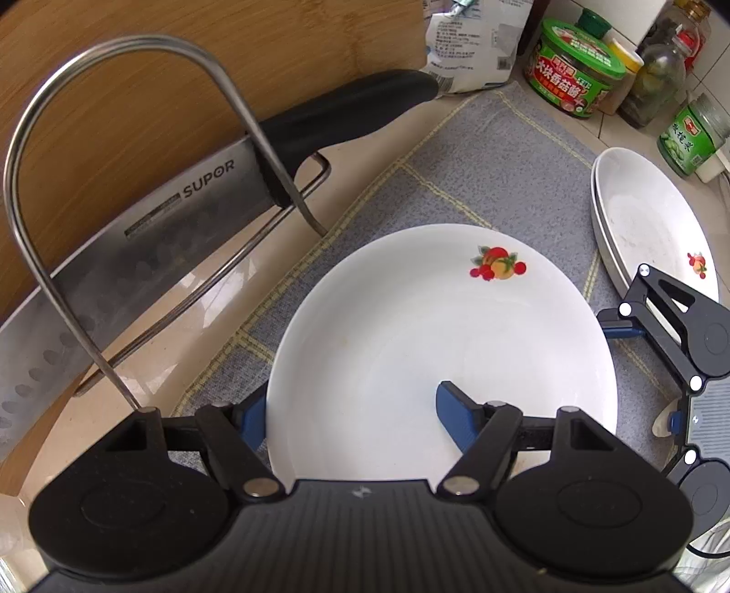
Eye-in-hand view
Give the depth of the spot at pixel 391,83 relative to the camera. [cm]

The depth is 14.2 cm.

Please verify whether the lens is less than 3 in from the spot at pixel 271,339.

No

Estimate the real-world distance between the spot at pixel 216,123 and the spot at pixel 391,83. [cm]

Around 9.0 cm, point to point.

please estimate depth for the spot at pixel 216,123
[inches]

About 4.0 in from the camera.

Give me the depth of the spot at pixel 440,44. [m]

0.194 m.

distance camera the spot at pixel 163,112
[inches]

It's roughly 3.3 in from the lens.

